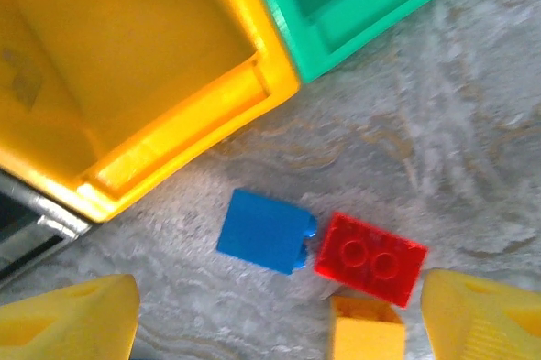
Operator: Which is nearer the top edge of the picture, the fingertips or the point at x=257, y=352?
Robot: the fingertips
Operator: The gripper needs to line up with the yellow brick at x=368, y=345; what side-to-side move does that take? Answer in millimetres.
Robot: 42 to the right
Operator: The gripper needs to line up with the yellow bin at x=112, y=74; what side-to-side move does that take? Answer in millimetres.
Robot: 96 to the left
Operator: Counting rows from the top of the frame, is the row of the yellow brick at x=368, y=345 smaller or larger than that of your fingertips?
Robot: larger
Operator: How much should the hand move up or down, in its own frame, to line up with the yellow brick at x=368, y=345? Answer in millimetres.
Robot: 77 down
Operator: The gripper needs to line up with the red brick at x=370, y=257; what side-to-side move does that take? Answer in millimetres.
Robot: 46 to the right
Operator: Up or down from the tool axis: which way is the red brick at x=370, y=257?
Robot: down
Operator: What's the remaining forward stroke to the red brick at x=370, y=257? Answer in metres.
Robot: 0.070
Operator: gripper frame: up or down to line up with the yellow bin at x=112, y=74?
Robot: up
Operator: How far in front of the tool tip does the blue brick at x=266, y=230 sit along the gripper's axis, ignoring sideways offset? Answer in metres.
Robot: 0.070
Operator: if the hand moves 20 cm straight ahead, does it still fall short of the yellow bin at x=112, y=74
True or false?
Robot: false
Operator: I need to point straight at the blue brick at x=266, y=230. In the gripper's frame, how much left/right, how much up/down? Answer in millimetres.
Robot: 5 to the left, then 33 down
